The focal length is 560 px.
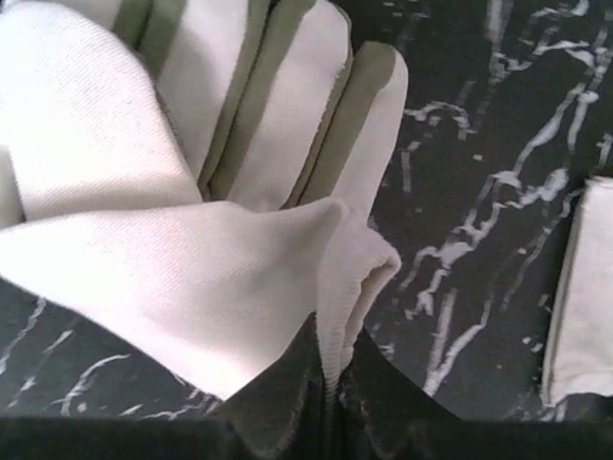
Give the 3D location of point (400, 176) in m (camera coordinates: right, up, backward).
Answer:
(0.040, 0.022, -0.236)

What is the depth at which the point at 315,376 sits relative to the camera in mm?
96

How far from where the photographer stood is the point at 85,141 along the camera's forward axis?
13.7 centimetres

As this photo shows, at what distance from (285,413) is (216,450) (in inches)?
1.93

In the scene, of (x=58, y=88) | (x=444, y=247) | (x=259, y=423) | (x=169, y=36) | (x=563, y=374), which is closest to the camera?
(x=259, y=423)

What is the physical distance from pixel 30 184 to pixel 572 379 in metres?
0.299

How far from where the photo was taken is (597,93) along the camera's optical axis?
284 millimetres

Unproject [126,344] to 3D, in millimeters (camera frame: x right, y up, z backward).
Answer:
(-62, -40, -197)

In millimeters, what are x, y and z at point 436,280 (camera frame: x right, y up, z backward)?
(60, -23, -258)

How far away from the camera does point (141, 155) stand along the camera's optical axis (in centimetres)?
13.9

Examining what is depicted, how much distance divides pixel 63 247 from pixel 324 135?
89mm

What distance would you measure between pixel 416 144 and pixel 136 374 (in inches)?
5.58

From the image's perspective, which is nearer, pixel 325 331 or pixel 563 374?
pixel 325 331

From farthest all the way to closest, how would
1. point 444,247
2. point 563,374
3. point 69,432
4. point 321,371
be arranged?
point 563,374 → point 444,247 → point 321,371 → point 69,432

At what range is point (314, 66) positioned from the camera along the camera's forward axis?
0.586 ft

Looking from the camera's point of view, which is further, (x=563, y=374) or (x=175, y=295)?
(x=563, y=374)

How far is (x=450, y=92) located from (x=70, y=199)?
0.534ft

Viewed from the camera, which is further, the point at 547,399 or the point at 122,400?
the point at 547,399

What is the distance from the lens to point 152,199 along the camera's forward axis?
0.465ft

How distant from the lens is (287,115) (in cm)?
17.6

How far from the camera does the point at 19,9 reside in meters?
0.134

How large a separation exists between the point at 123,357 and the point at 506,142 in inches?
7.47

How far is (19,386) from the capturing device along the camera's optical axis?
0.183 metres
